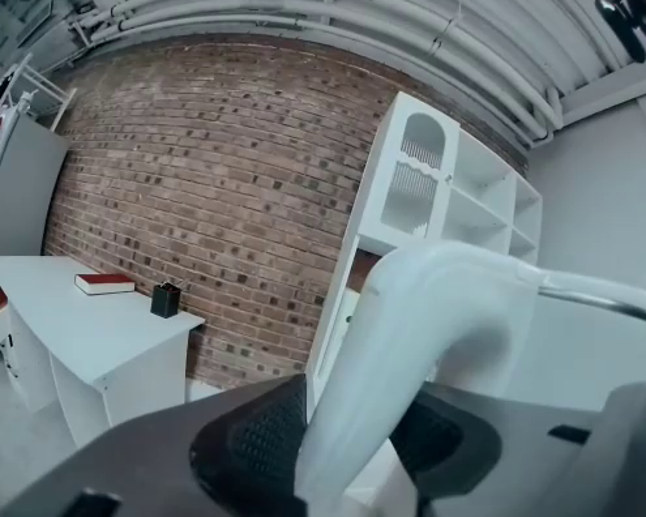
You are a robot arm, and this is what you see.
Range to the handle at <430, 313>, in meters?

The handle at <430, 313> sits about 0.055 meters away.

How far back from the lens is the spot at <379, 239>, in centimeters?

Around 63.8 centimeters.

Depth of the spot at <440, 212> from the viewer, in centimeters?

Roughly 65.9 centimeters from the viewpoint.

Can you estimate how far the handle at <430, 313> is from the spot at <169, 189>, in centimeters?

Approximately 128.0 centimeters.

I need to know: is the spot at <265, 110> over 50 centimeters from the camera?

Yes.

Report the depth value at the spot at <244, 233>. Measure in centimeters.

The depth is 93.9 centimeters.

